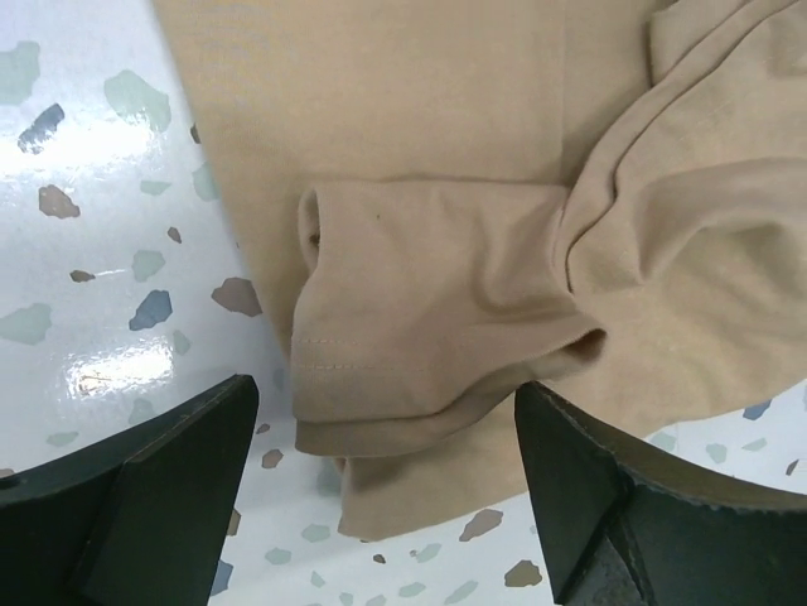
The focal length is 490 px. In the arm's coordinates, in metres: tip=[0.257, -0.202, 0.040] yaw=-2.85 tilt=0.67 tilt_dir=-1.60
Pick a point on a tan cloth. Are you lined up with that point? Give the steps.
Tan cloth: at (362, 89)
Going straight down, the gripper lands at: (384, 388)
Offset right in the picture ≈ -0.003 m
Offset up in the picture ≈ 0.088 m
Picture right, in the arm's axes = (cos(yaw), sin(yaw)) = (cos(-2.85), sin(-2.85)) = (-0.958, -0.287)
Picture up, in the arm's axes = (-sin(yaw), cos(yaw)) = (0.287, -0.958)
Move = offset right × picture right + offset up × picture up = -0.003 × (-0.958, -0.287) + 0.088 × (0.287, -0.958) = (0.028, -0.083) m
New position = tip + move = (0.257, -0.202) + (0.028, -0.083) = (0.285, -0.285) m
Length of the move = √(0.028² + (-0.083)²) = 0.088 m
Lined up (within 0.02 m)? 0.088 ≥ 0.02, so no
